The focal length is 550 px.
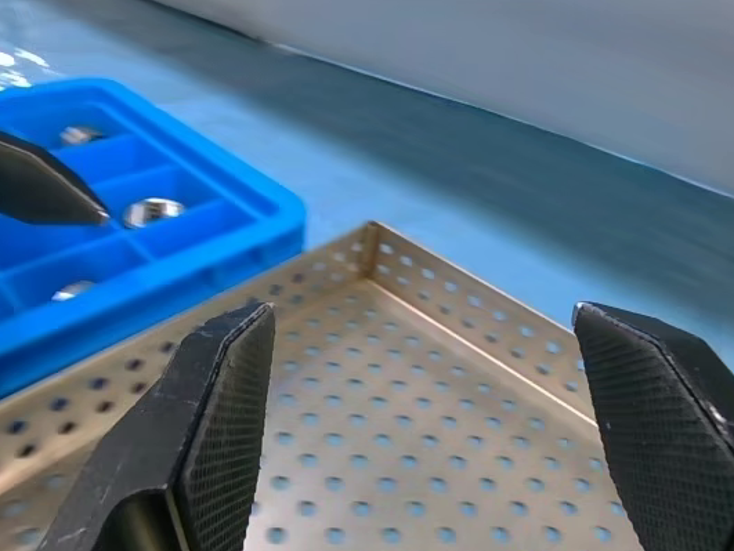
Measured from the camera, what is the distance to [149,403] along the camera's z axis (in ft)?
0.223

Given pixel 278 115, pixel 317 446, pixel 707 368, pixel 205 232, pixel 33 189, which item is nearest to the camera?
pixel 707 368

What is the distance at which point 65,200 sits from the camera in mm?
186

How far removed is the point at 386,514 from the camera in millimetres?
213

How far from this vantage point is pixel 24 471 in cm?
20.0

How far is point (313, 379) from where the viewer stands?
0.263m

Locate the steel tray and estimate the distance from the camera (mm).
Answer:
(396, 485), 224 mm

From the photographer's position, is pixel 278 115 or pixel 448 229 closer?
pixel 448 229

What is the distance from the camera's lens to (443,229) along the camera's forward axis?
0.374 meters

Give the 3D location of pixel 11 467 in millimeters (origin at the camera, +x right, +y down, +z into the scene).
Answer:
(-130, 70, 196)

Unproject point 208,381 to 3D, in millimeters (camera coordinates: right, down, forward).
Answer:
(-21, 14, 70)

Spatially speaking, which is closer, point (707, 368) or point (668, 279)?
point (707, 368)

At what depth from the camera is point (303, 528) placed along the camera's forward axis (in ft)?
0.670

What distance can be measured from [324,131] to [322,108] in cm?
5.4

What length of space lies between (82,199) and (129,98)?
21.3 centimetres

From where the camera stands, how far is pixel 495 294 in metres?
0.275

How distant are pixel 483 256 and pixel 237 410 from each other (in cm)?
29.5

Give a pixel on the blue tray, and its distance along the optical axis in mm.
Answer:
(203, 200), 310 mm

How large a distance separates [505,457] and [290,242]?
140 mm
